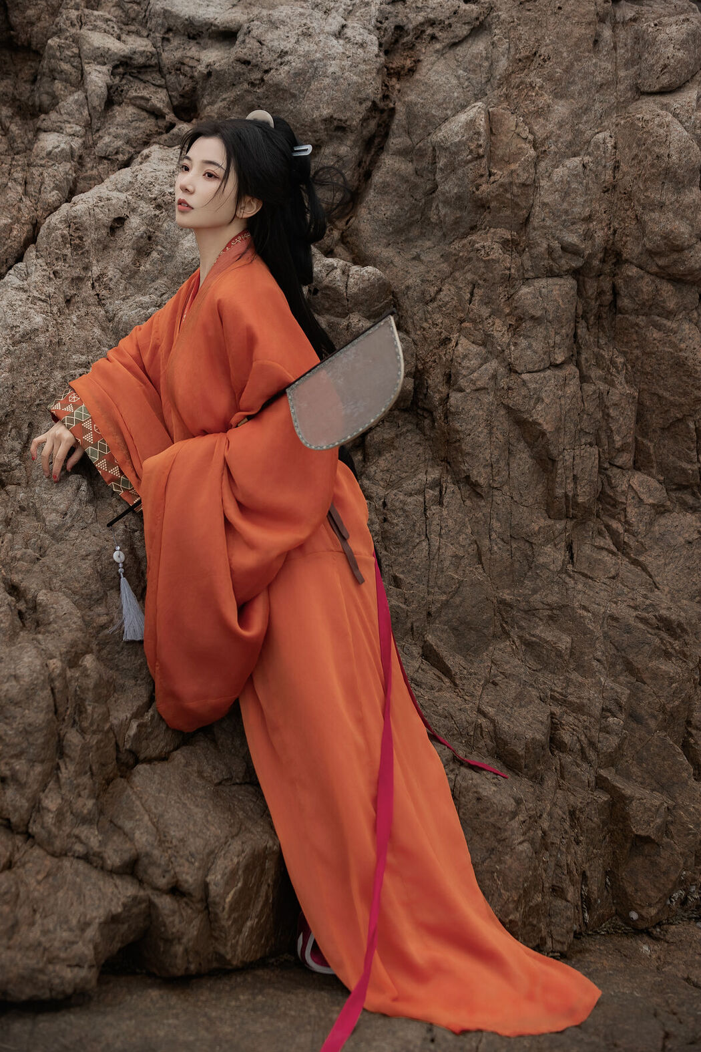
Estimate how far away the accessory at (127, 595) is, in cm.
392.0
